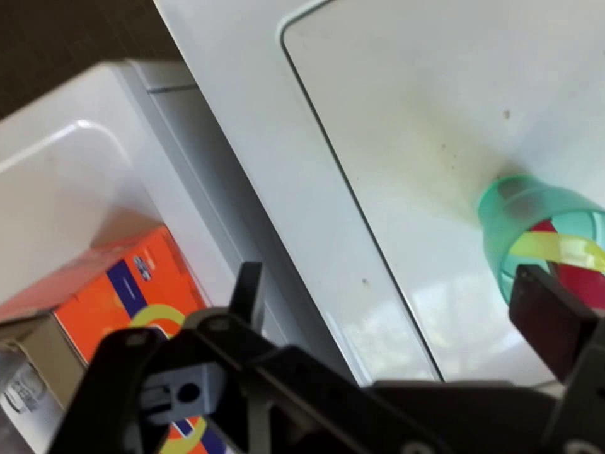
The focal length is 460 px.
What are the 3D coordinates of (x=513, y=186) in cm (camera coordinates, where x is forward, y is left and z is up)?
(37.8, -17.2, 3.3)

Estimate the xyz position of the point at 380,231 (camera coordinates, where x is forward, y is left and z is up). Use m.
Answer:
(0.450, -0.076, -0.005)

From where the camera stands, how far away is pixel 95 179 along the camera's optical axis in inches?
18.75

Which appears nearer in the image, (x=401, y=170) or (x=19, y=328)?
(x=19, y=328)

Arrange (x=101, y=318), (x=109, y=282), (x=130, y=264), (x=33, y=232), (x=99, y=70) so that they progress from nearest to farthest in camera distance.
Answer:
(x=101, y=318), (x=109, y=282), (x=130, y=264), (x=99, y=70), (x=33, y=232)

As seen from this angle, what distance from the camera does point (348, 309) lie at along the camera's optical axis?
18.98 inches

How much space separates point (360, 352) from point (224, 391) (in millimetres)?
400

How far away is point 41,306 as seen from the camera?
12.98 inches

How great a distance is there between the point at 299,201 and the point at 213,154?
16.3 centimetres

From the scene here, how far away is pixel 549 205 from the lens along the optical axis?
30.6cm

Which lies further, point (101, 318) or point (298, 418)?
point (101, 318)

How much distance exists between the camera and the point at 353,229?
0.454 m

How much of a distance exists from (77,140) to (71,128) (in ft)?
0.041

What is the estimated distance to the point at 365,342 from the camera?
493 mm

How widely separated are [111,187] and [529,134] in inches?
15.79

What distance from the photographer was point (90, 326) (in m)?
0.339

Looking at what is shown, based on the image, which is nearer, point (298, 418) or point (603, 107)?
point (298, 418)

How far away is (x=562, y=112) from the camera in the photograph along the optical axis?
39.0 centimetres

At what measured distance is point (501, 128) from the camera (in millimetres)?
401

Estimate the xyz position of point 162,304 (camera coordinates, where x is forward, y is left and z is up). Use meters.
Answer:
(0.432, 0.131, -0.072)

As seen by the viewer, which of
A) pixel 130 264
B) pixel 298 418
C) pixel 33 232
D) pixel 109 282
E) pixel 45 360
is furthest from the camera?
pixel 33 232

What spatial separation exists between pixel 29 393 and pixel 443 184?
369 mm

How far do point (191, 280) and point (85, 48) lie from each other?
1.207 m
